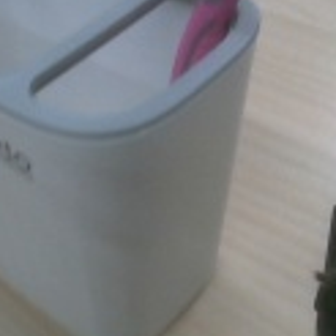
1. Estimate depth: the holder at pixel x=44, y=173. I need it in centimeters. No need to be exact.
15
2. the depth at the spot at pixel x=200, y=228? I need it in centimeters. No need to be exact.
20
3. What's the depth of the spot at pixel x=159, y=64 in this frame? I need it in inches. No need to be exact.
7
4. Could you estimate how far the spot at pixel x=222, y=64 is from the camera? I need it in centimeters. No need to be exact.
15
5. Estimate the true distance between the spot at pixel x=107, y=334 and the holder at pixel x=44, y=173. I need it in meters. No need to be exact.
0.08
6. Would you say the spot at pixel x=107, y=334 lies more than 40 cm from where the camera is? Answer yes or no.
no
